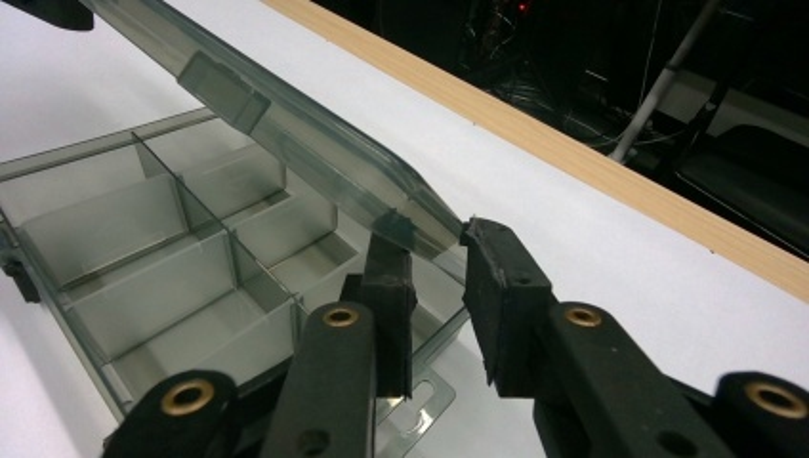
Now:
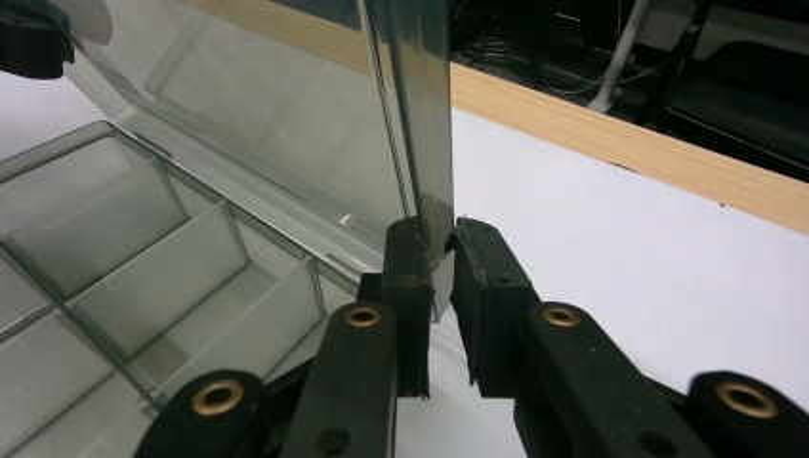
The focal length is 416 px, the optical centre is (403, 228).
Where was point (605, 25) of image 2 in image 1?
[629, 89]
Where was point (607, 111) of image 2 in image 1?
[623, 165]
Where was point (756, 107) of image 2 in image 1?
[757, 187]
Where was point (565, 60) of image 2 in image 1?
[587, 114]
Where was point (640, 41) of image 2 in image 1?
[659, 109]
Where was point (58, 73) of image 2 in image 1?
moved
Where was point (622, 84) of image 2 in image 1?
[638, 146]
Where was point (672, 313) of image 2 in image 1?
[661, 324]
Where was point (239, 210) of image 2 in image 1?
[347, 184]
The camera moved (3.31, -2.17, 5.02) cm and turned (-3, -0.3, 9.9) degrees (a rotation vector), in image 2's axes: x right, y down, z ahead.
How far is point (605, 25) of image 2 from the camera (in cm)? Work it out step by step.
Match in image 1: (629, 89)
Lens distortion: small
With the camera's turn undone = (629, 89) rotated by (3, 0.3, -9.9) degrees = (607, 26)
Parallax in x = 607 - 605 = 2 px, too small to triangulate
Depth ~ 158.6 cm
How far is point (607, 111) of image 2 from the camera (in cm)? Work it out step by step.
Match in image 1: (623, 165)
Lens distortion: small
With the camera's turn undone = (623, 165) rotated by (3, 0.3, -9.9) degrees = (612, 105)
Parallax in y = 105 - 111 = -6 px, too small to triangulate
Depth ~ 147.1 cm
